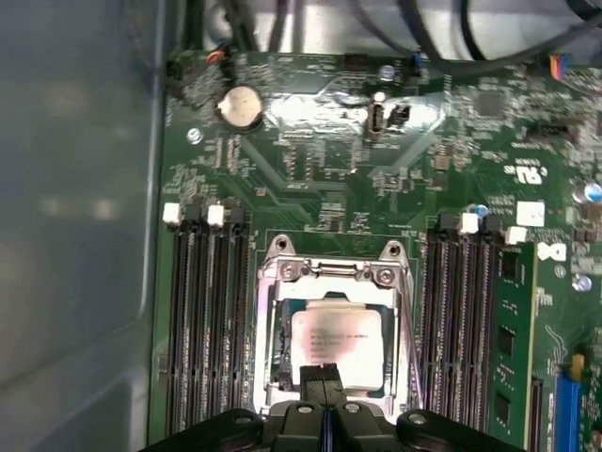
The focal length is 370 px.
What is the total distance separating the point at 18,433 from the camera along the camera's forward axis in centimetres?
10.5

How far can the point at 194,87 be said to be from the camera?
0.619 ft

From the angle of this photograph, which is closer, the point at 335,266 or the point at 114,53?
the point at 114,53

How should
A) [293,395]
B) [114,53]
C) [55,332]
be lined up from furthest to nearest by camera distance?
[293,395] → [114,53] → [55,332]

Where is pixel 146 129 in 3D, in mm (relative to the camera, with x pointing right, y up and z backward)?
(-72, 47, -175)

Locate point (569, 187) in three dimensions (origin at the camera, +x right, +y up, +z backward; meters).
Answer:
(0.133, 0.021, -0.182)

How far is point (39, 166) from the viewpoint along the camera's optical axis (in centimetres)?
10.8

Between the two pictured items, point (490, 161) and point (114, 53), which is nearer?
point (114, 53)

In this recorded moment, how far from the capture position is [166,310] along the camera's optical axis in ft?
0.613

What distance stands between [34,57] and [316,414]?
0.422 feet

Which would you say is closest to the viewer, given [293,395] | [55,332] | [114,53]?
[55,332]

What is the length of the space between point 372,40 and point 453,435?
18.5cm

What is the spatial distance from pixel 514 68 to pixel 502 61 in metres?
0.014

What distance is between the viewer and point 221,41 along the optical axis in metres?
0.203

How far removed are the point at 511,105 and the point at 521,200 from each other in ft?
0.154

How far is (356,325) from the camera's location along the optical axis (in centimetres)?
17.7

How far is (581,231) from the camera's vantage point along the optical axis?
0.591 feet

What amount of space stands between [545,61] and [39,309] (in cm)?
22.8

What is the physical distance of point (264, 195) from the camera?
187mm

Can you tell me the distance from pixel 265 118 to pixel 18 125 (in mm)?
109

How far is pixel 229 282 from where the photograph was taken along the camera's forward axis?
0.608 feet

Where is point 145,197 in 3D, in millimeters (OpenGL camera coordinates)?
(-74, 16, -178)

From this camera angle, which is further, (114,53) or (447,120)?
(447,120)
